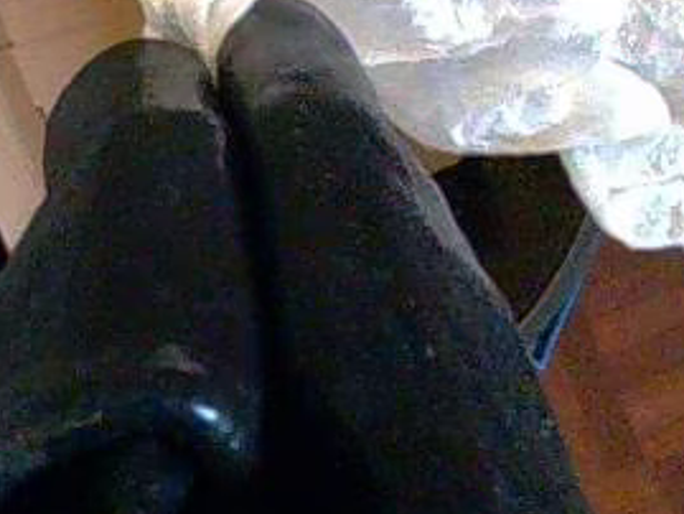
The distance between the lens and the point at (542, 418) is 68 millimeters.
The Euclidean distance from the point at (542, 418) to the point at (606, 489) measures 675 millimeters.
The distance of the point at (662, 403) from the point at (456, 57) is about 633 millimeters.
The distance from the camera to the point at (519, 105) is 125 millimeters.
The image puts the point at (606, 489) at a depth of 709 millimeters.
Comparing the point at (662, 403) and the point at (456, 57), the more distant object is the point at (662, 403).
